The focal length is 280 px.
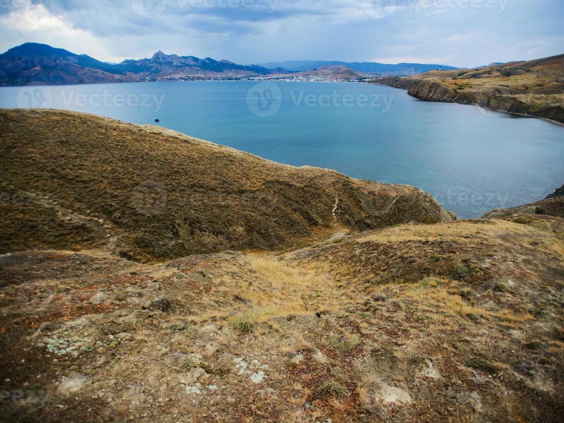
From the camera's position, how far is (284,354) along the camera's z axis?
9.67m

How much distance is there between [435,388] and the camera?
814 centimetres

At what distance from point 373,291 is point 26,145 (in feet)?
118

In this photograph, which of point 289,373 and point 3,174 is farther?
point 3,174

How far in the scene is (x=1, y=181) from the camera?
25.4 metres

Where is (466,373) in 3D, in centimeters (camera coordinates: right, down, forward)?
(576, 503, 855)

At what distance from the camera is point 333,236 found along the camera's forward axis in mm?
32552

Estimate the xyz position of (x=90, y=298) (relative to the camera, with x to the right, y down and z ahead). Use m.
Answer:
(-7.73, 3.52, 11.82)

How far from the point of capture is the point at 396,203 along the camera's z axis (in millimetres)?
39286

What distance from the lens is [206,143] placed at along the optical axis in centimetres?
4466

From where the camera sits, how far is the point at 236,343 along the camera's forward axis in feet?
33.0

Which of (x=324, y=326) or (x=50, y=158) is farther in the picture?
(x=50, y=158)

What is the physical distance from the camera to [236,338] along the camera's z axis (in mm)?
10349

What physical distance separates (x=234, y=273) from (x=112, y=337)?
8.42 metres

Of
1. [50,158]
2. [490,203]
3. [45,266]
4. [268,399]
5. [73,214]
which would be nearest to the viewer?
[268,399]

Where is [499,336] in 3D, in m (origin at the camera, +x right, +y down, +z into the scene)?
(7.97, 4.60, 10.03)

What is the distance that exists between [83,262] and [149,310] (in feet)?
27.9

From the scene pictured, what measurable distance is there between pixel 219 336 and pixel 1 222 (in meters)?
22.3

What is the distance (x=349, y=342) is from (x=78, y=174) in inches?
1185

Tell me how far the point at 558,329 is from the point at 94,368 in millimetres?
15698

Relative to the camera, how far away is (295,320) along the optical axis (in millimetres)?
11944

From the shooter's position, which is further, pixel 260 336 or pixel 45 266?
pixel 45 266

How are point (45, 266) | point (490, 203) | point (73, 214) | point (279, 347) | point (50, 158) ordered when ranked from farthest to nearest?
point (490, 203), point (50, 158), point (73, 214), point (45, 266), point (279, 347)
